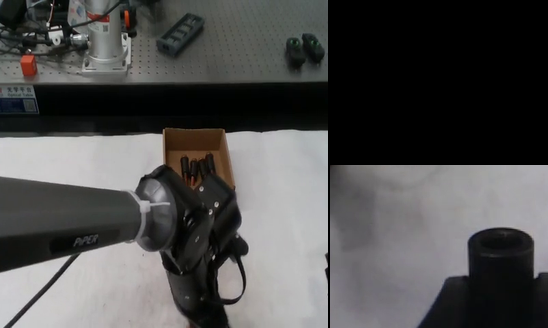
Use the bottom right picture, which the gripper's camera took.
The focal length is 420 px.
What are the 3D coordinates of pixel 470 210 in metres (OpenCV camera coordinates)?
(0.020, -0.023, 0.272)

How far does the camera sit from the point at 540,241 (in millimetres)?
265

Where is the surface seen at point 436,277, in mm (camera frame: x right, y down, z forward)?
(-1, 19, 273)

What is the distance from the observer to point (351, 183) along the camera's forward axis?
0.927ft

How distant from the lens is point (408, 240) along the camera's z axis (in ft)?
0.907

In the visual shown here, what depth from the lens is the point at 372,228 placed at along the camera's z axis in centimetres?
28.0

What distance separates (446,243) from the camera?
27.3cm

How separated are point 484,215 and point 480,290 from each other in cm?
16.6

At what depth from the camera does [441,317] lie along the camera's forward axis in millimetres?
97

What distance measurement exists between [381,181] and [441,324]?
19.9 centimetres

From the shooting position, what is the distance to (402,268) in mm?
276

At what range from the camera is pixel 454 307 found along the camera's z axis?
100 millimetres

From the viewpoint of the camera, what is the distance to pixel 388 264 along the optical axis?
277mm

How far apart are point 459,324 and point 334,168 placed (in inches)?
8.46

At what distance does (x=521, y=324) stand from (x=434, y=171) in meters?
0.181

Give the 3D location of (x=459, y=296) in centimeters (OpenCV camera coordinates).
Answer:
(0.5, 1.2, 10.5)

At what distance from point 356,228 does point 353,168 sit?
0.133 ft
